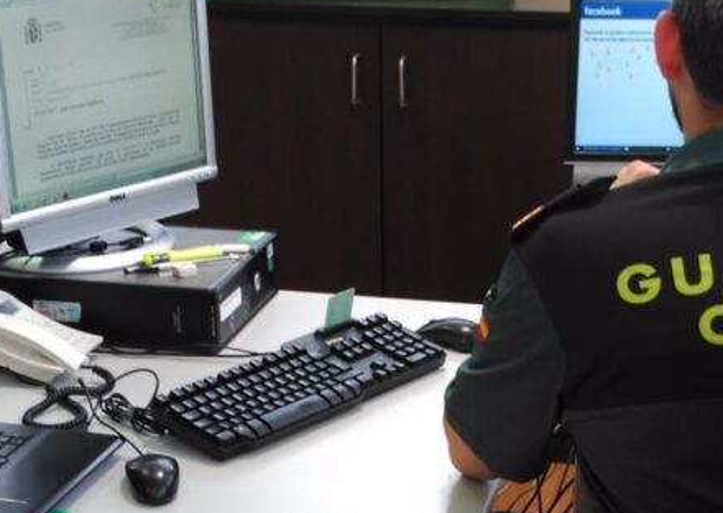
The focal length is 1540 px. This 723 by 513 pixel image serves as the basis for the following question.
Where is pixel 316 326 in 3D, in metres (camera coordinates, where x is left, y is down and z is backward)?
(0.07, 0.10, -2.25)

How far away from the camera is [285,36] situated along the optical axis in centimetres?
324

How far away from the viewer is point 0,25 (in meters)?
2.11

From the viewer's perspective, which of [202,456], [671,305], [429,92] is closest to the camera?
[671,305]

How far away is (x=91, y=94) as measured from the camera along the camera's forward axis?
2236 mm

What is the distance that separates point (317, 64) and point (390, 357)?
133cm

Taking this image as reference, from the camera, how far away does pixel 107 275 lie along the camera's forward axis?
7.18 feet

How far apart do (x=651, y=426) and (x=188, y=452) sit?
62 cm

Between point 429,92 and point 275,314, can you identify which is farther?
point 429,92

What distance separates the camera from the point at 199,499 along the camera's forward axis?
172 cm

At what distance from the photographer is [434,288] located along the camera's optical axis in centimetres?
338

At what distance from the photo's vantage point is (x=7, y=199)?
217 cm

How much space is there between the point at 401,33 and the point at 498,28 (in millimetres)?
201

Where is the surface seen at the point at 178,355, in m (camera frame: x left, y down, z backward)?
(0.25, 0.14, -2.15)

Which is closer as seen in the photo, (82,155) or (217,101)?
(82,155)

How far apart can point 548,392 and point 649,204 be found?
0.22 metres

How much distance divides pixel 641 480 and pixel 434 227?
189 cm

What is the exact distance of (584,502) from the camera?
7.52 feet

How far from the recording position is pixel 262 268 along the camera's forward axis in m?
2.33

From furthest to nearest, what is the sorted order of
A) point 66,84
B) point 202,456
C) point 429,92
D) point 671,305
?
point 429,92 → point 66,84 → point 202,456 → point 671,305

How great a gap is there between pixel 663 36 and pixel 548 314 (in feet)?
1.08

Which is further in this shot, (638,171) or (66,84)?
(66,84)

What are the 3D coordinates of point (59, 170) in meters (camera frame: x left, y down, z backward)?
(0.43, -0.12, -2.22)
